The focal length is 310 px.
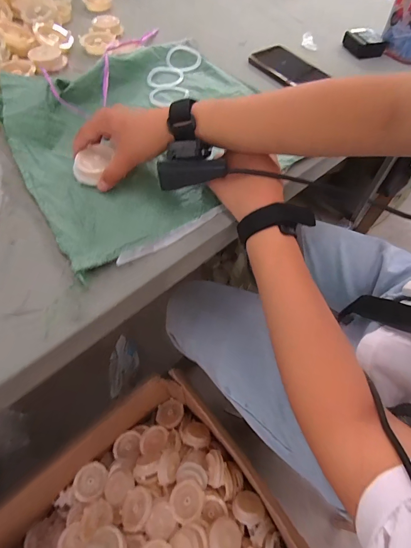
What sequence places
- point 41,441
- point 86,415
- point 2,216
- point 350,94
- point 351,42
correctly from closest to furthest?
point 350,94 < point 2,216 < point 351,42 < point 41,441 < point 86,415

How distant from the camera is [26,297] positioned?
1.005ft

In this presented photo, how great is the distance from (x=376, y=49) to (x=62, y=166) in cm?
57.4

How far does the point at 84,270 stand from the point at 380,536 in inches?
11.16

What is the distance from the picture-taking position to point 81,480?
2.132 ft

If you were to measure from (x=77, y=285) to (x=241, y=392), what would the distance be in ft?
0.823

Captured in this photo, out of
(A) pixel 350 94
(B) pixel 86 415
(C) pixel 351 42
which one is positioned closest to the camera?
(A) pixel 350 94

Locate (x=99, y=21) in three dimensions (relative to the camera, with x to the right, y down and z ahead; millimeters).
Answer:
(-186, -448, 535)

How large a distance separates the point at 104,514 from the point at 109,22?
895 mm

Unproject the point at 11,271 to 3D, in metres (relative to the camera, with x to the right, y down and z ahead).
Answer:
(-0.183, -0.005, 0.320)

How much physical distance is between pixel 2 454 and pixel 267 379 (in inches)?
28.88

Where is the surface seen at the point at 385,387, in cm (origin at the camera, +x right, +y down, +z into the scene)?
(17.7, 11.0, 30.2)

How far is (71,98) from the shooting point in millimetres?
422

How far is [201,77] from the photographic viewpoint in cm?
48.8

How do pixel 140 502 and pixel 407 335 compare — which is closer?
pixel 407 335

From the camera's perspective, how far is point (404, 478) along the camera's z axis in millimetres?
184

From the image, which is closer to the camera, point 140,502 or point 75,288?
point 75,288

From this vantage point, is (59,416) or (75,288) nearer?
(75,288)

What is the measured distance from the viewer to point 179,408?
73.3cm

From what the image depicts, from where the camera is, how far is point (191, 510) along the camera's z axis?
595mm

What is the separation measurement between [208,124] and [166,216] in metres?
0.106

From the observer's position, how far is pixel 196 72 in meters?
0.496

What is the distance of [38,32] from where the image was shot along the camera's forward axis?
50.2 centimetres
